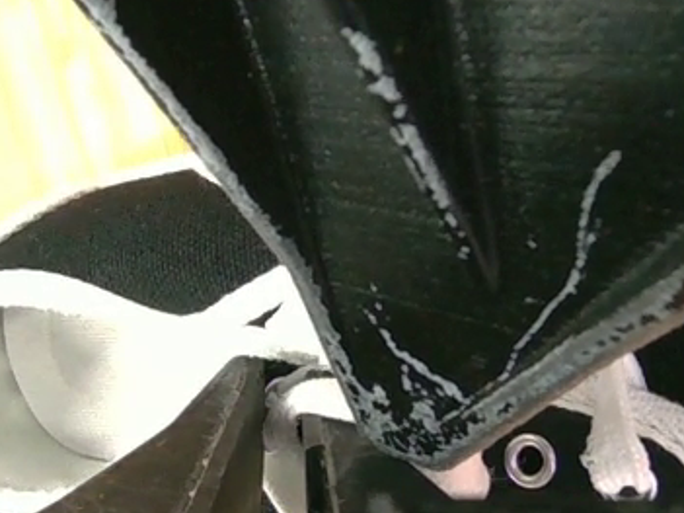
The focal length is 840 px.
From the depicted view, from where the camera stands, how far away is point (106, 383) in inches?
8.04

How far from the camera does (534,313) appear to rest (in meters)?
0.069

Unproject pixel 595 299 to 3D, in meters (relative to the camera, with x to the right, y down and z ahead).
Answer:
(0.019, 0.003, 0.064)

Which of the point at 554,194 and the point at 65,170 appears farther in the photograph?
the point at 65,170

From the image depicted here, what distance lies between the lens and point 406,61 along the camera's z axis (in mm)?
58

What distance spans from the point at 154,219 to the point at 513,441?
7.4 centimetres

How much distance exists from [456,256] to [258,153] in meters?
0.021

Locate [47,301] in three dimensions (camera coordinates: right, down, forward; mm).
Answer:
(-54, 8, 150)

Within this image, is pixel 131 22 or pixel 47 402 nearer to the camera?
pixel 131 22

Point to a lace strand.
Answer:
(287, 393)

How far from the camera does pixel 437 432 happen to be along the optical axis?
0.089 metres

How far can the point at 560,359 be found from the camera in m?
0.069

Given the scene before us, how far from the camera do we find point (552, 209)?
0.206ft

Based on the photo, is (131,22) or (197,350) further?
(197,350)

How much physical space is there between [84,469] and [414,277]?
14.7cm

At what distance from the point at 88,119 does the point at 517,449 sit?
0.516 feet

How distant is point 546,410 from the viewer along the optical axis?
13.3 cm

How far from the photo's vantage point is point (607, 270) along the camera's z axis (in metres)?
0.062
